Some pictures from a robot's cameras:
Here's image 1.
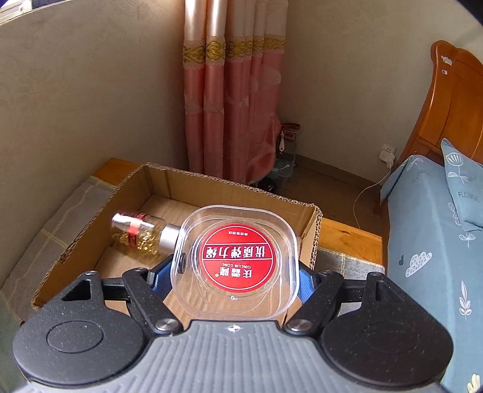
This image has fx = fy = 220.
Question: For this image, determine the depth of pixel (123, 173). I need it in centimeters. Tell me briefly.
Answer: Depth: 39.8 cm.

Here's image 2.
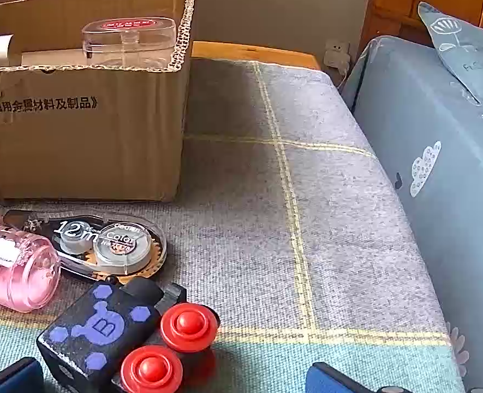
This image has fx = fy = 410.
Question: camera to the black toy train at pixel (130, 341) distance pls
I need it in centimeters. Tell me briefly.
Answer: I'd say 12.2 cm.

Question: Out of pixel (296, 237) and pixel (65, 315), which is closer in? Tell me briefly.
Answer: Pixel (65, 315), I think.

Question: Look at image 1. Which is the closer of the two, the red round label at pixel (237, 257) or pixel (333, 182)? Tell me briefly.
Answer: The red round label at pixel (237, 257) is nearer the lens.

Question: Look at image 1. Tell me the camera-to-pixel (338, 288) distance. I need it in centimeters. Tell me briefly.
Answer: The camera is 7.8 cm from pixel (338, 288).

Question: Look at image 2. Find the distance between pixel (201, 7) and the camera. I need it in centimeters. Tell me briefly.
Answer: It's about 127.5 cm away.

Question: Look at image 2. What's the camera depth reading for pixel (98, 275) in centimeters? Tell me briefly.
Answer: The camera is 16.8 cm from pixel (98, 275).

